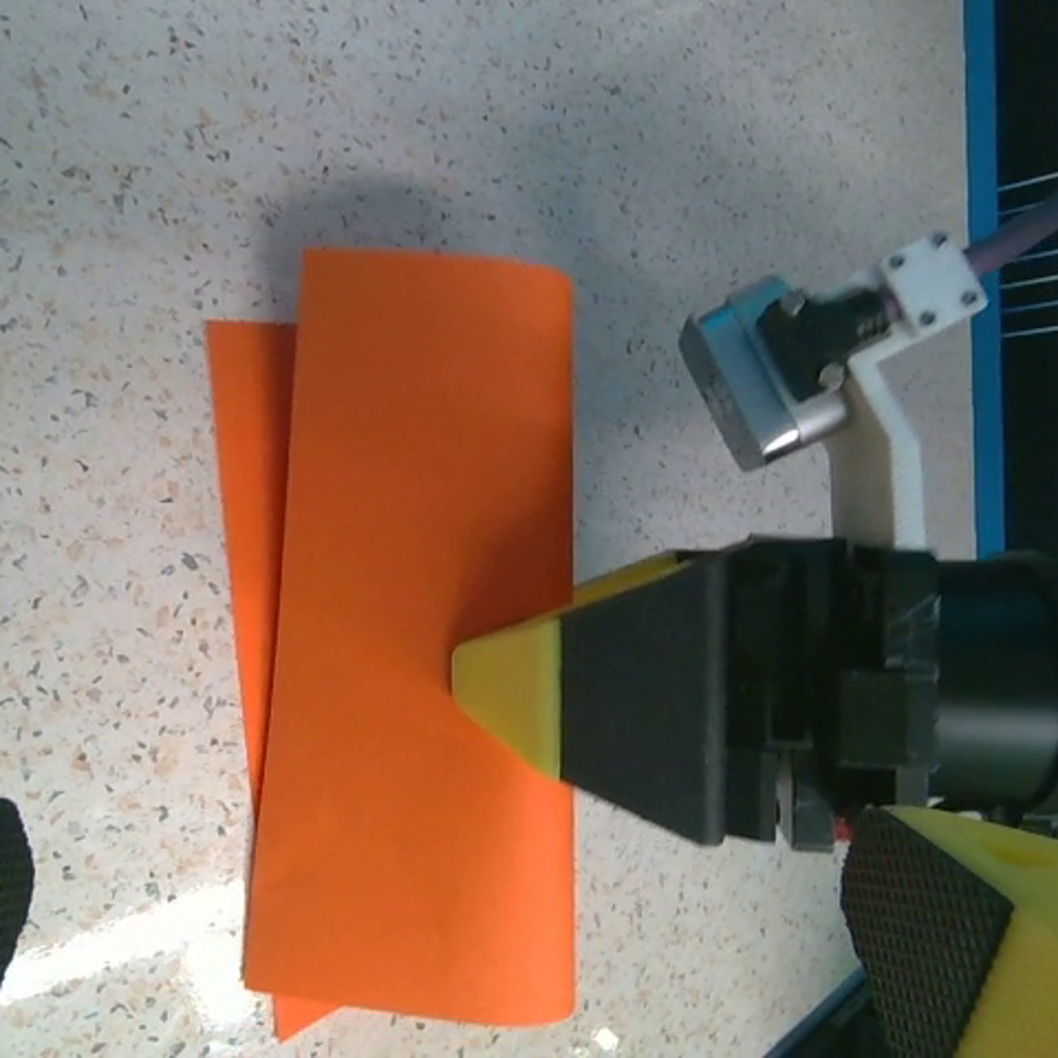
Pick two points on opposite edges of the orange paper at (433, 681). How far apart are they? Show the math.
Real size ≈ 19.4 cm
Edges: (406, 1013), (469, 258)
Size in the image = √((469 − 406)² + (1013 − 258)²) = 758 px
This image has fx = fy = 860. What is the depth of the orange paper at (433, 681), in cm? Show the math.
Depth = focal length × real size / size in the image = 860 × 19.4 / 758 = 22.0 cm
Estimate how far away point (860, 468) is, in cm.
19.6
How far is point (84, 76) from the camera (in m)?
0.195
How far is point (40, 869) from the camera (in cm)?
18.9
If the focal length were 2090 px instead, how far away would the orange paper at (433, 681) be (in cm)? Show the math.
Depth = focal length × real size / size in the image = 2090 × 19.4 / 758 = 53.5 cm
